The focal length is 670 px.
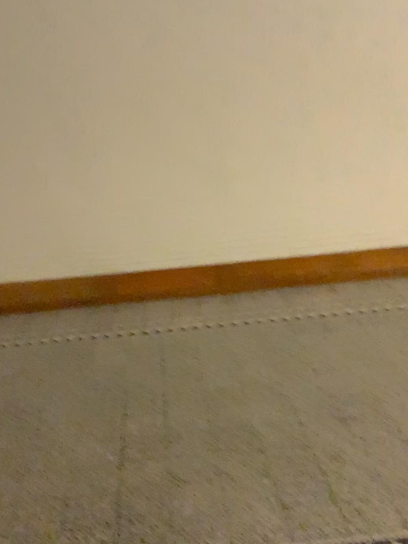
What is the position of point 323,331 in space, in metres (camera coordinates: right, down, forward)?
(0.72, 0.36, 4.08)

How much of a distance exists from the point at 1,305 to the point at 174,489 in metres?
2.56

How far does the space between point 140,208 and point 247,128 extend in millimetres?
887

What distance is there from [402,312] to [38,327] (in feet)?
7.82

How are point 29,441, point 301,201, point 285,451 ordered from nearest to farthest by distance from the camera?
1. point 285,451
2. point 29,441
3. point 301,201

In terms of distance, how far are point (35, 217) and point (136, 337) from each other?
44.2 inches

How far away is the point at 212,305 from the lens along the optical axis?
4.64 meters

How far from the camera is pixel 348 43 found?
14.4 ft

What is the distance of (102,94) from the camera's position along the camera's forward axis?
436cm

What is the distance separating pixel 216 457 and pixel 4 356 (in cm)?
179

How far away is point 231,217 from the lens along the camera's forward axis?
4652mm

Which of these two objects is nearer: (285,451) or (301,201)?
(285,451)

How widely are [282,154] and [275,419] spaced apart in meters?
2.08

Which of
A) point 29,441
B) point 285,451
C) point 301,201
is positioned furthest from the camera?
point 301,201

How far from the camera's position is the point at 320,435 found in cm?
292

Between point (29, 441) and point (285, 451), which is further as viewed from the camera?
point (29, 441)

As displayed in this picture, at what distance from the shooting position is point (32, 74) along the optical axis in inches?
169

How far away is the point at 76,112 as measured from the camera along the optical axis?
4.38 meters

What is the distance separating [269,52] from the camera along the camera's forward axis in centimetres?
436

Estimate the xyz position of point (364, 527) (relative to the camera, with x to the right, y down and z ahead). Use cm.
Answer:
(56, 89, 230)

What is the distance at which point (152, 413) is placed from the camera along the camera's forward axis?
323 centimetres

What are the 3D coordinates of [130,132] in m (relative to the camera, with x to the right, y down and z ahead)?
(-0.48, -0.91, 4.44)
